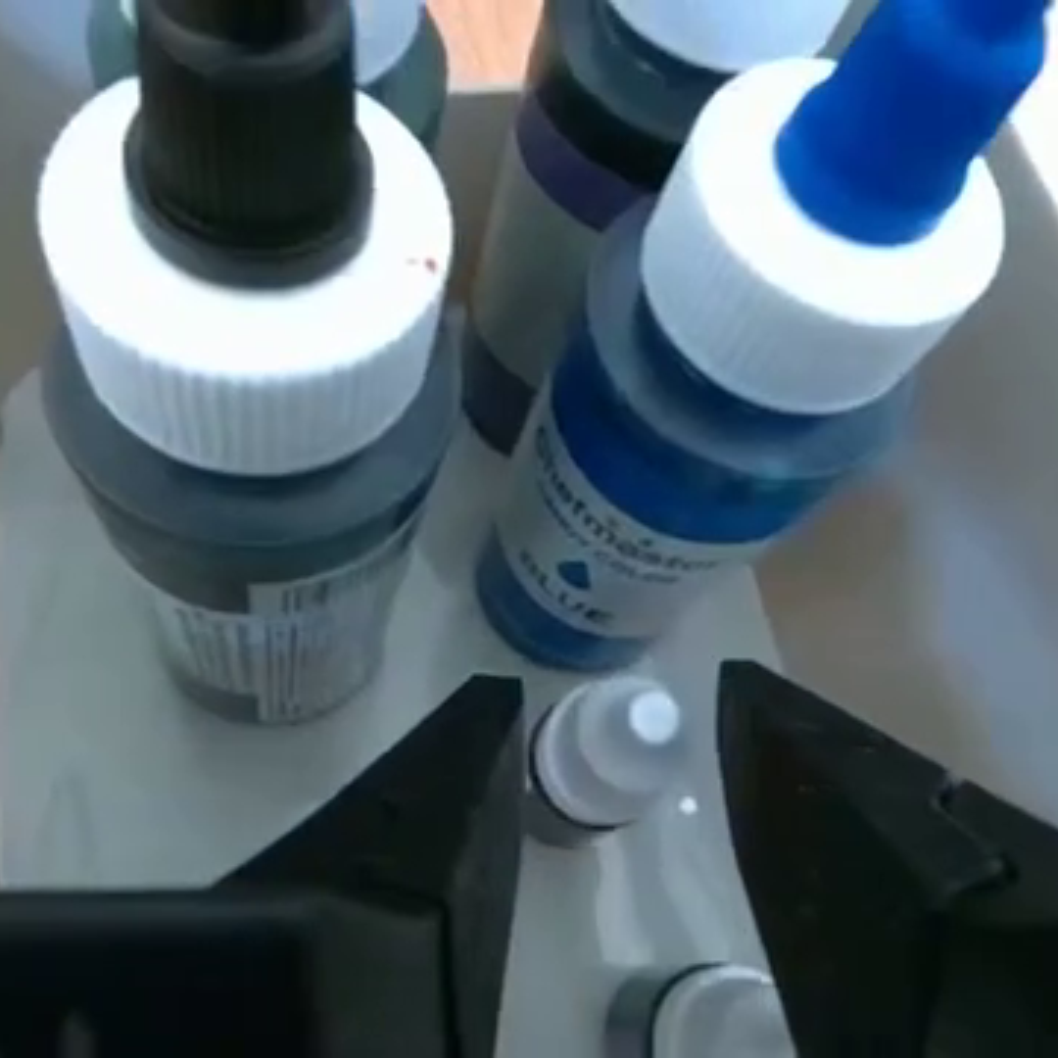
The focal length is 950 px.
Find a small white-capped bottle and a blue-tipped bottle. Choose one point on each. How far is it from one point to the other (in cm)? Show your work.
Small white-capped bottle: pixel (606, 759), depth ~ 11.9 cm
Blue-tipped bottle: pixel (777, 292), depth ~ 7.4 cm
Difference across the image ~ 4.8 cm
Depth difference = 11.9 - 7.4 = 4.5 cm
Total distance = sqrt(difference across the image**2 + depth difference**2) = sqrt(4.8**2 + 4.5**2) = 6.6 cm
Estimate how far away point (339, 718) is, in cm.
14.7
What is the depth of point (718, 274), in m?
0.076
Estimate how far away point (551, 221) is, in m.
0.123
